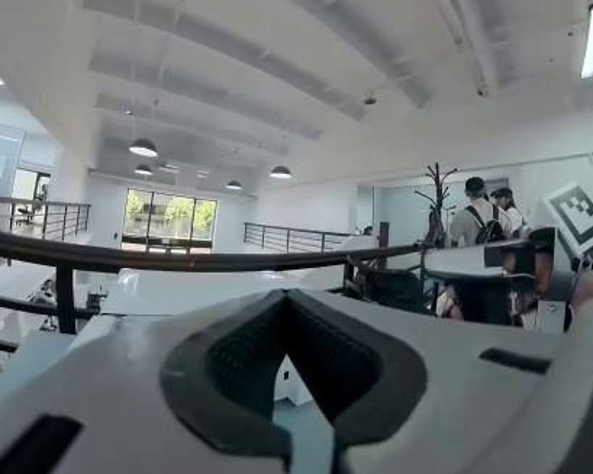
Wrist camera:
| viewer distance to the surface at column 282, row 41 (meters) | 2.43 |
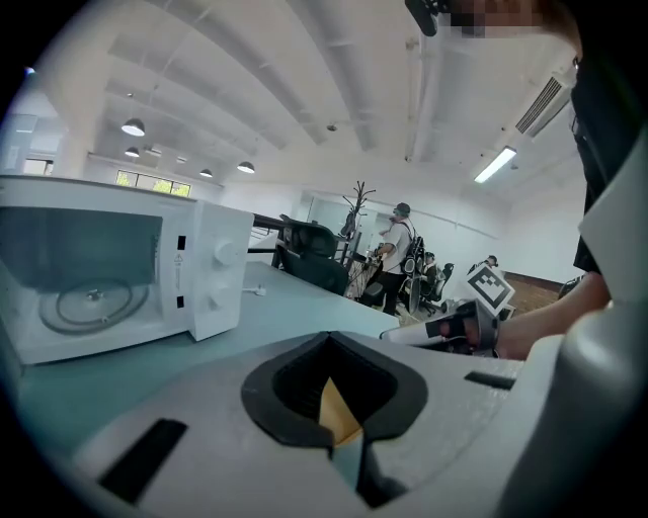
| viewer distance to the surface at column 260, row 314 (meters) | 0.39 |
